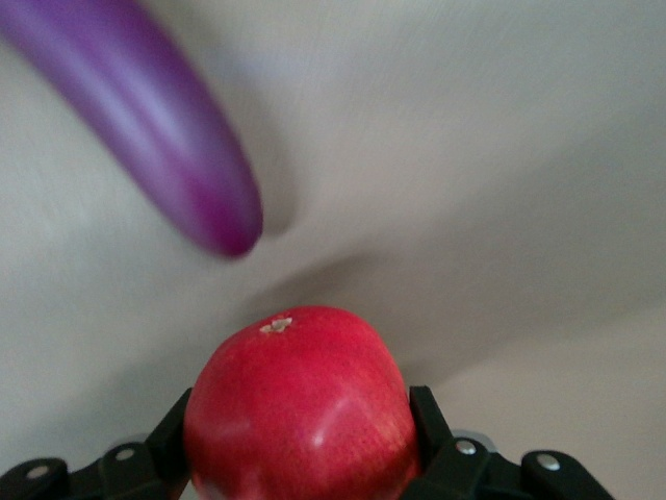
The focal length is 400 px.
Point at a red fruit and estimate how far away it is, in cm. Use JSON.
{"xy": [299, 416], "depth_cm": 10.2}
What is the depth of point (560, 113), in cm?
15.7
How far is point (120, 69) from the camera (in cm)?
11.0
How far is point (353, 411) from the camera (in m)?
0.105
